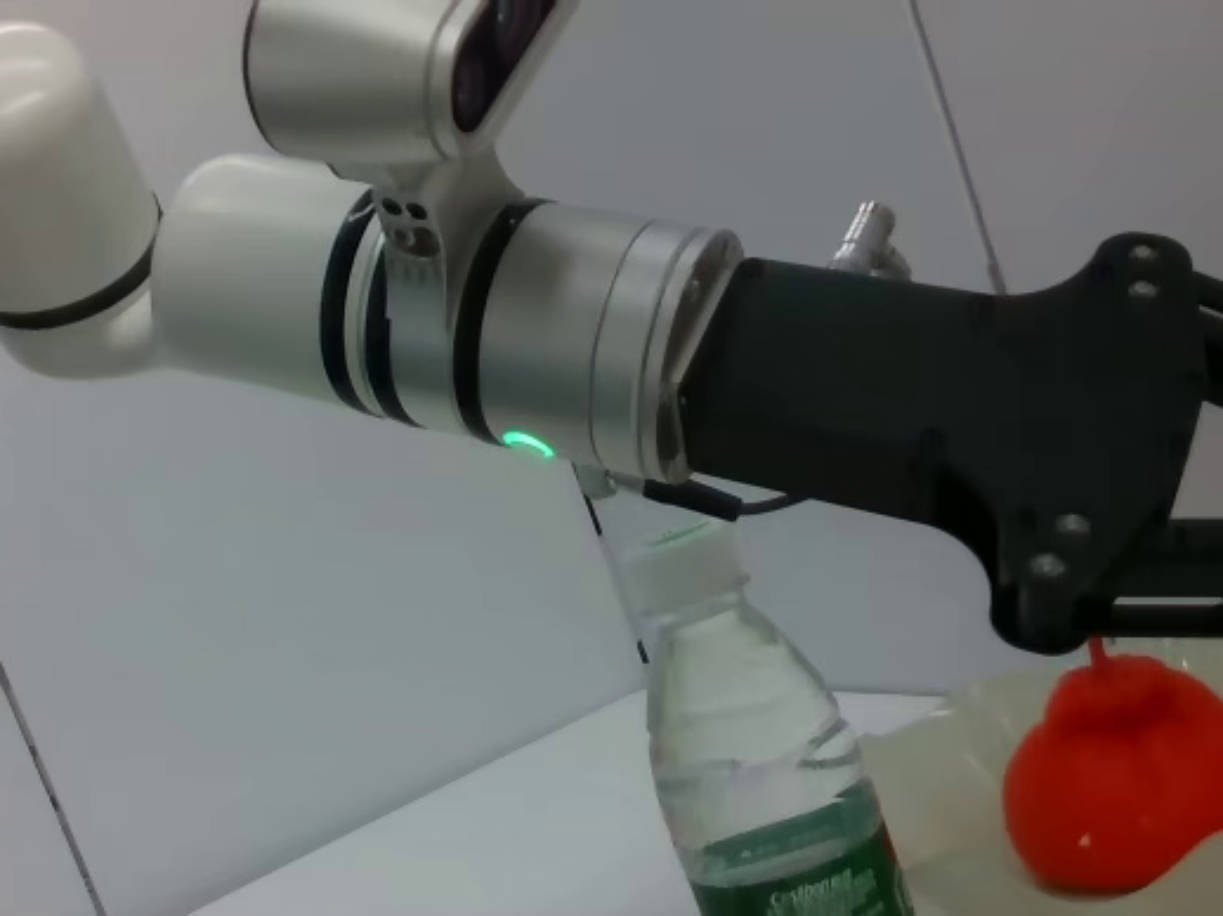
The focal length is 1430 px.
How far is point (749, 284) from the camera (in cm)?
34.5
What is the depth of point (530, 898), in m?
0.694
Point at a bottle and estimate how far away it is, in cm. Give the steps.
Pixel: (763, 789)
Edges: (683, 865), (876, 800)
Size in the image = sqrt((876 - 683)^2 + (865 - 800)^2) = 204 px
Real size: about 5.8 cm
Distance from the camera = focal length * real size / size in the image = 1430 * 5.8 / 204 = 40.7 cm
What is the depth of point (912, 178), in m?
0.651
